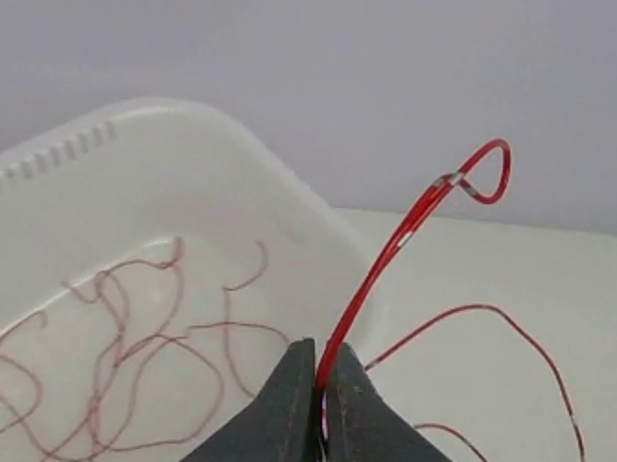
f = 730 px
pixel column 37, row 392 range from camera (cm): 56
lens-to-pixel column 450, row 41 distance (cm): 54
dist pixel column 450, row 41 to pixel column 48, row 159 (cm): 31
pixel column 19, row 385 / pixel column 599, row 450 distance (cm): 49
pixel column 599, row 450 observed depth (cm): 60
closer: pixel column 48, row 159 or pixel column 384, row 367: pixel column 48, row 159
